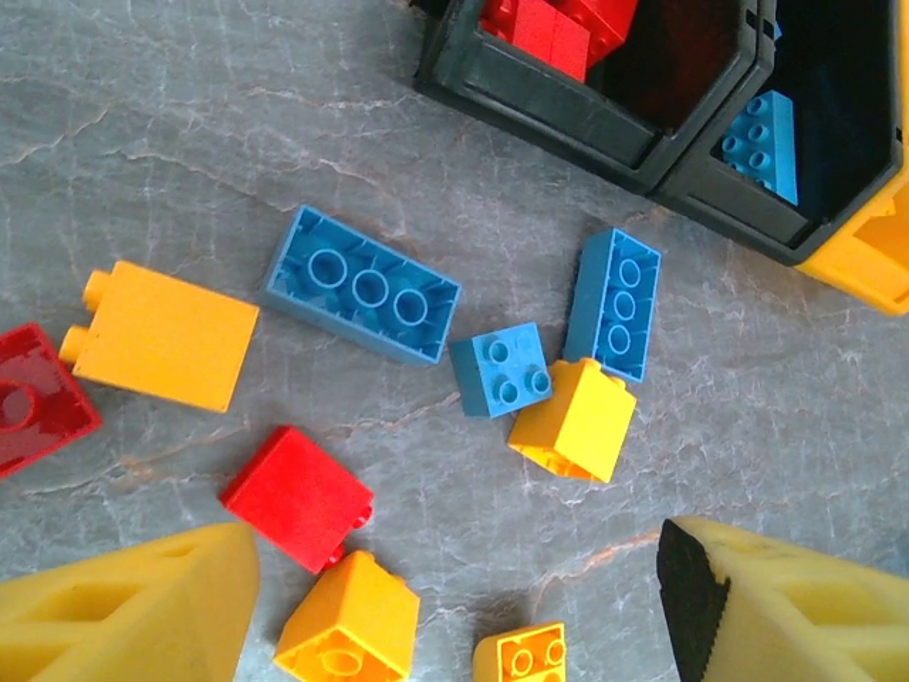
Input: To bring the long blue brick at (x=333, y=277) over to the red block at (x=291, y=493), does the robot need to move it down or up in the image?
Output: down
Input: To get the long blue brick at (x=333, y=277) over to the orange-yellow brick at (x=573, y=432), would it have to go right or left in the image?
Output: right
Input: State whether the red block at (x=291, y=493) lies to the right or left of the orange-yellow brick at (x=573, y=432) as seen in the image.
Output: left
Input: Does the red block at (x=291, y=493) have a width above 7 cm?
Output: no
